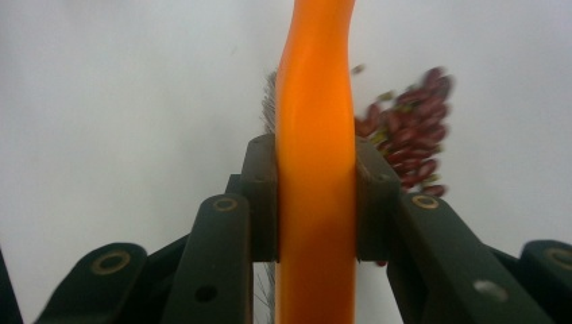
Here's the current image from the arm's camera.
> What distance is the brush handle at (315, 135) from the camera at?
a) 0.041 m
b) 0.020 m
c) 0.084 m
c
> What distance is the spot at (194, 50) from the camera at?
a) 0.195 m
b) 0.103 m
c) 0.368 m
a
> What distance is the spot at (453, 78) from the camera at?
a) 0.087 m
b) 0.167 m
b
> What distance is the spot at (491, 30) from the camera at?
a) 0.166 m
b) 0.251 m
a
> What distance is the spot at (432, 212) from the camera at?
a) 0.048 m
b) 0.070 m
b
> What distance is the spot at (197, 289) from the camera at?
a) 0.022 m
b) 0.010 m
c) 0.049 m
c
